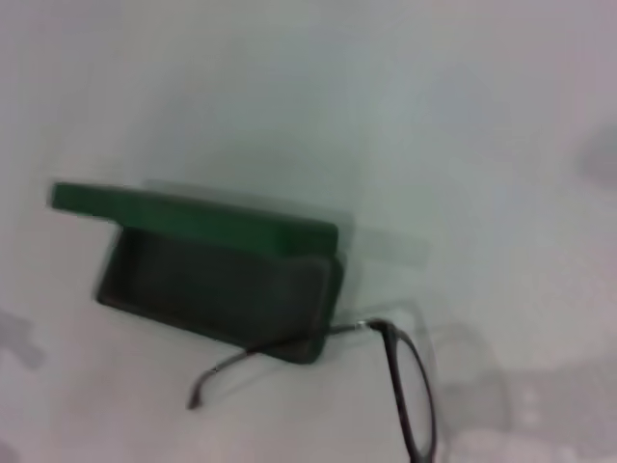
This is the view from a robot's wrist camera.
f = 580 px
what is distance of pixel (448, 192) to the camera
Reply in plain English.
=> Roughly 0.325 m from the viewpoint.
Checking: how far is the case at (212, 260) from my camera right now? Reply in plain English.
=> I'd estimate 0.371 m.
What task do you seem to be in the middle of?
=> It looks like a pair of glasses is being put into or taken out of an open case.
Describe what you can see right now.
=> A blurry view shows an open dark green case with a dark interior on a pale surface, with a pair of dark-framed glasses partly in view at the bottom and one of its arms stretching across the case's corner.
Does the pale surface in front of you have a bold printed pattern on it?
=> No, it looks plain, with only soft shadows and faint darker patches across it.
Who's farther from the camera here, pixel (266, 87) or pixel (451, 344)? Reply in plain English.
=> Pixel (266, 87) is further away.
